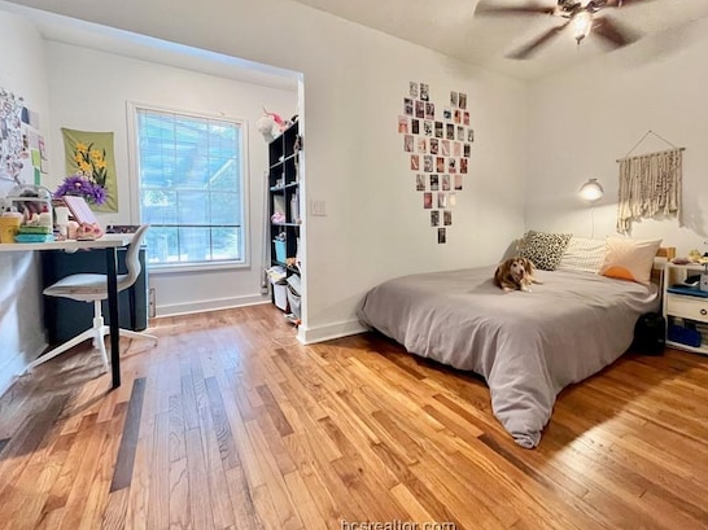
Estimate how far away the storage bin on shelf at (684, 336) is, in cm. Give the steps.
Edge pixels: (667, 331), (702, 338)
True size ≈ 26.7 cm
Apparent size = √((702 − 667)² + (338 − 331)²) = 36 px
Focal length ≈ 350 px
Depth = focal length × true size ÷ apparent size = 350 × 26.7 ÷ 36 = 259.6 cm
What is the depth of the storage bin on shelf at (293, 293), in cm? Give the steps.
Edge pixels: (293, 273), (295, 317)
True size ≈ 39.1 cm
Apparent size = √((295 − 293)² + (317 − 273)²) = 44 px
Depth = focal length × true size ÷ apparent size = 350 × 39.1 ÷ 44 = 311.0 cm
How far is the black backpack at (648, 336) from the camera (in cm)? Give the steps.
Edge pixels: (648, 312), (648, 355)
True size ≈ 30.8 cm
Apparent size = 355 − 312 = 43 px
Depth = focal length × true size ÷ apparent size = 350 × 30.8 ÷ 43 = 250.7 cm
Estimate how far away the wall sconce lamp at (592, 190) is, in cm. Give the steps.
Edge pixels: (578, 192), (604, 192)
True size ≈ 24.4 cm
Apparent size = 604 − 578 = 26 px
Depth = focal length × true size ÷ apparent size = 350 × 24.4 ÷ 26 = 328.5 cm
